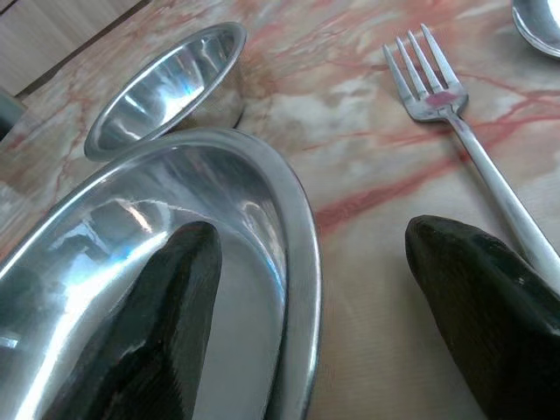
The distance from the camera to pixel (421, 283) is 0.097 m.
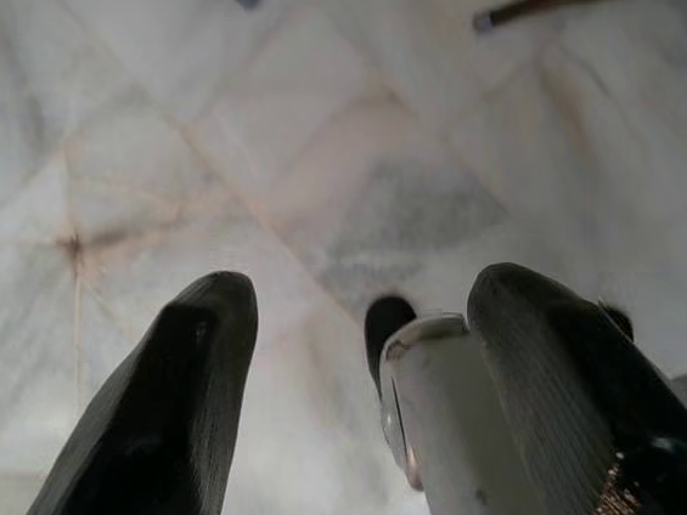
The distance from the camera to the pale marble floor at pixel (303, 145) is 0.678 m.
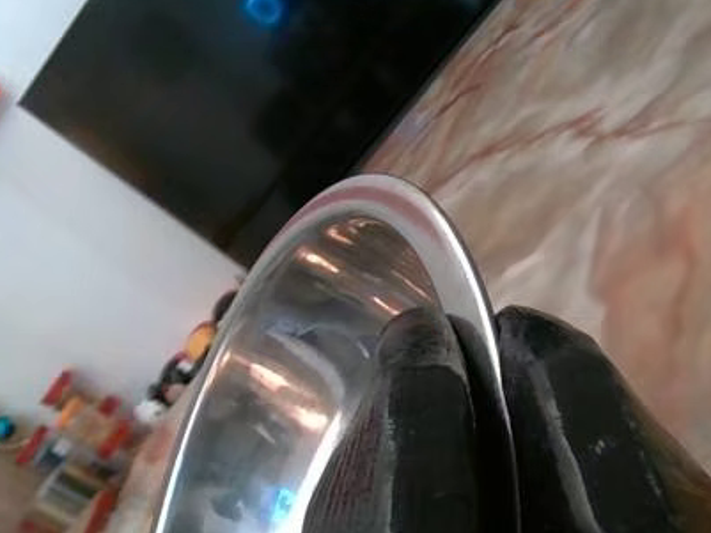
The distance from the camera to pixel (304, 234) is 0.176 m.
